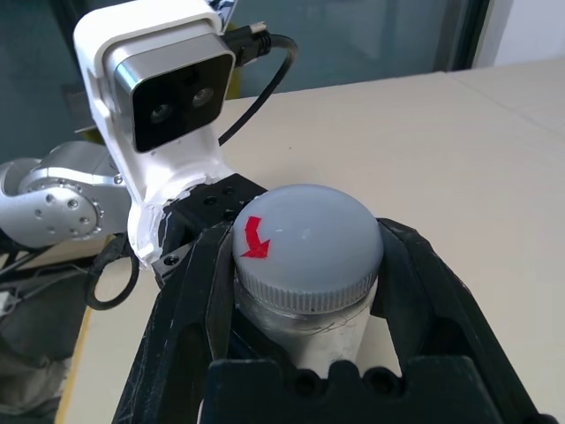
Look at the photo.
breadth of the round grey cap:
5.0cm
